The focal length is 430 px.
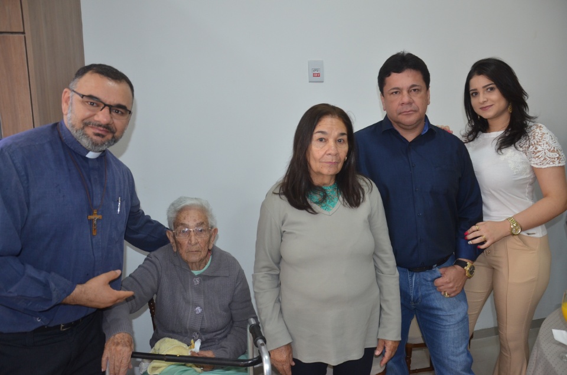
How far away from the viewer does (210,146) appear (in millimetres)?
2545

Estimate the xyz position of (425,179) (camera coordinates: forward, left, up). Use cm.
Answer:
(181, -60, 3)

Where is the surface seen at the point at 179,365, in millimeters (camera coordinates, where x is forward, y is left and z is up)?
(1852, 450, -774)

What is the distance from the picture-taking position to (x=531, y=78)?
3088 millimetres

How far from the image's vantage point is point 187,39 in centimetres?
244

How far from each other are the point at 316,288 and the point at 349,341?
241 mm

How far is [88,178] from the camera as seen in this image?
1559mm

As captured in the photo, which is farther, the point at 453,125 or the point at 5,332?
the point at 453,125

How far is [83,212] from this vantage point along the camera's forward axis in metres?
1.49

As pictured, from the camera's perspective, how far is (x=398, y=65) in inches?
71.0

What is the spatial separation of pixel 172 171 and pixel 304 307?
4.32 ft

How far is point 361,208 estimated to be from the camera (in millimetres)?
1637

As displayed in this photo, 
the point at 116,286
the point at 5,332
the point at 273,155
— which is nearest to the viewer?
the point at 5,332

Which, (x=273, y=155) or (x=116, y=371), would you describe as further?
(x=273, y=155)

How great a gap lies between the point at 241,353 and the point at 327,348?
617mm

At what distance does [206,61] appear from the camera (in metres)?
2.47

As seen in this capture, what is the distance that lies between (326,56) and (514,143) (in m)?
1.20

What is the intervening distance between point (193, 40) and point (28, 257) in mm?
1524

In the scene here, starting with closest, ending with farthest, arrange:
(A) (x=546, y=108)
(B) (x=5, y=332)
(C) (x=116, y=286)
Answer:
(B) (x=5, y=332) → (C) (x=116, y=286) → (A) (x=546, y=108)

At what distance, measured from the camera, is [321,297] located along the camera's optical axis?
1.56 meters

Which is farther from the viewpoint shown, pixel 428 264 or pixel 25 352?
pixel 428 264

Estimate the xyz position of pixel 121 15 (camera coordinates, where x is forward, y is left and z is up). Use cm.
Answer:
(236, 90, 95)

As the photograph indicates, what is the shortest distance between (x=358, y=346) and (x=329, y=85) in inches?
65.1
